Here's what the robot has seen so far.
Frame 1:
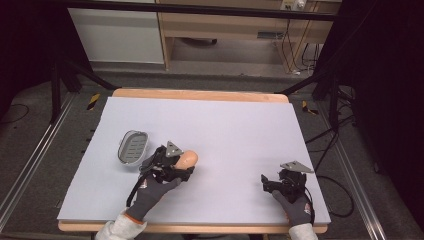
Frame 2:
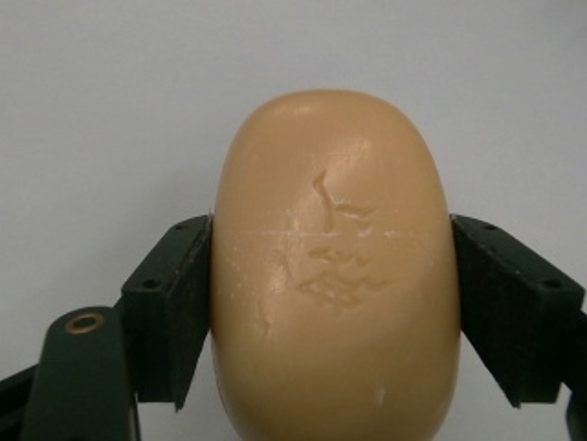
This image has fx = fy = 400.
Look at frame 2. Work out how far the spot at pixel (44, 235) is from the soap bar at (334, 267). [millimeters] 147 millimeters
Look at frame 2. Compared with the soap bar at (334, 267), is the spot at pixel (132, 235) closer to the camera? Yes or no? no
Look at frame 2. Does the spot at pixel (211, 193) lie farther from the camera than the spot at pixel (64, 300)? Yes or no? yes
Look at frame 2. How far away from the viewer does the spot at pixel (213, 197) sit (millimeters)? 180 millimeters
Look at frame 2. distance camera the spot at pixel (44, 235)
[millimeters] 169 millimeters
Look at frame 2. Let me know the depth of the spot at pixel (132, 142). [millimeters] 193 millimeters
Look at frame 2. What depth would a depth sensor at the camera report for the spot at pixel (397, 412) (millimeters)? 73 millimeters
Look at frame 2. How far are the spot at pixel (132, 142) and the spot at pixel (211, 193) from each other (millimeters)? 50 millimeters
